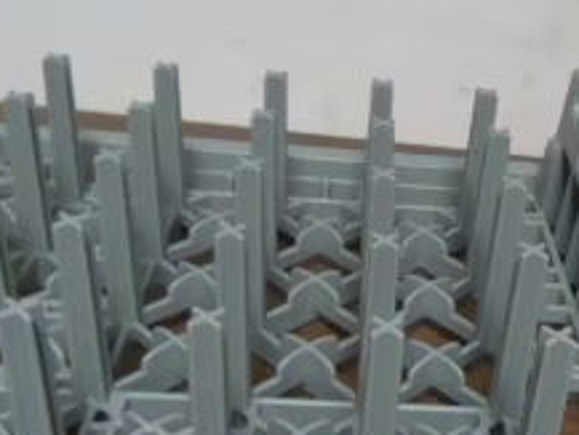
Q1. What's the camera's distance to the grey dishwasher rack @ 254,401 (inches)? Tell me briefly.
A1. Along the camera's viewing axis, the grey dishwasher rack @ 254,401 is 13.6 in out.

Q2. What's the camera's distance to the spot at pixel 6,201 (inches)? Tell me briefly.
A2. Along the camera's viewing axis, the spot at pixel 6,201 is 19.1 in out.

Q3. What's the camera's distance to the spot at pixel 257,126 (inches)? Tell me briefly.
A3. Along the camera's viewing axis, the spot at pixel 257,126 is 16.9 in out.

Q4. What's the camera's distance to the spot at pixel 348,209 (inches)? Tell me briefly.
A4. Along the camera's viewing axis, the spot at pixel 348,209 is 19.5 in out.

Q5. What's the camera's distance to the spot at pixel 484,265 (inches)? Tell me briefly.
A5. Along the camera's viewing axis, the spot at pixel 484,265 is 16.4 in out.

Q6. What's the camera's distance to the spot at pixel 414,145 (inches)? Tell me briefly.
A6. Along the camera's viewing axis, the spot at pixel 414,145 is 24.3 in out.

